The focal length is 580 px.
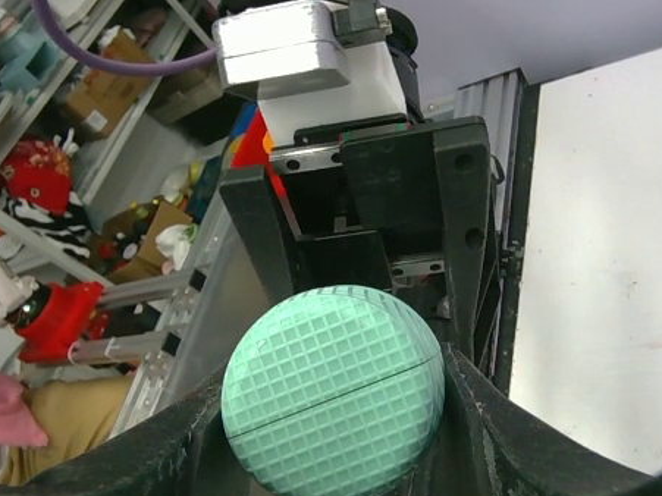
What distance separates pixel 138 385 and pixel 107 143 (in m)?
1.796

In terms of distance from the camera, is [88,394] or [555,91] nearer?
[555,91]

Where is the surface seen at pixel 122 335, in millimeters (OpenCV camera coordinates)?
(-385, 163, 1089)

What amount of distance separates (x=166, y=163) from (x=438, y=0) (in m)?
2.382

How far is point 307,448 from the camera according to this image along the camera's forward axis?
0.105 meters

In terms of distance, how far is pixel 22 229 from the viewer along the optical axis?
1995mm

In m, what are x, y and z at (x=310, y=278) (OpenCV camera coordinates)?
(-0.010, 0.015, 0.279)

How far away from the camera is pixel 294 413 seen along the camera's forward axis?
0.346ft

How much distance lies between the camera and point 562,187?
63.0cm

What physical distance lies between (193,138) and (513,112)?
254.3cm

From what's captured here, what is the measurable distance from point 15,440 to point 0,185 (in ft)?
4.387

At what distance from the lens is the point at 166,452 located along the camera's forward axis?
8.3 cm

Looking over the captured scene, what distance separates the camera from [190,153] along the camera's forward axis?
304.9cm

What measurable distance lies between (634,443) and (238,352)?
1.424ft

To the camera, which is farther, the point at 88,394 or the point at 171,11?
the point at 171,11

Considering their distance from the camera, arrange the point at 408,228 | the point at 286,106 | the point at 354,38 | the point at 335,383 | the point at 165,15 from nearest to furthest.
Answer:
the point at 335,383, the point at 354,38, the point at 286,106, the point at 408,228, the point at 165,15

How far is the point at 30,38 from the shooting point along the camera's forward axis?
2.290m

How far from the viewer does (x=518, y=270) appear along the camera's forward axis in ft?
1.966

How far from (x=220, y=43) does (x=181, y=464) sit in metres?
0.159

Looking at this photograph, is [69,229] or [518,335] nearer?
[518,335]

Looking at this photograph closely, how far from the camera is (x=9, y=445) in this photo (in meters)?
1.103

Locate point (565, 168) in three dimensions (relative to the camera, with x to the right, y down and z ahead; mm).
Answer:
(267, -91, 643)

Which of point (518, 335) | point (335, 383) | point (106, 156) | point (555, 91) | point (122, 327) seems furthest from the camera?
point (106, 156)
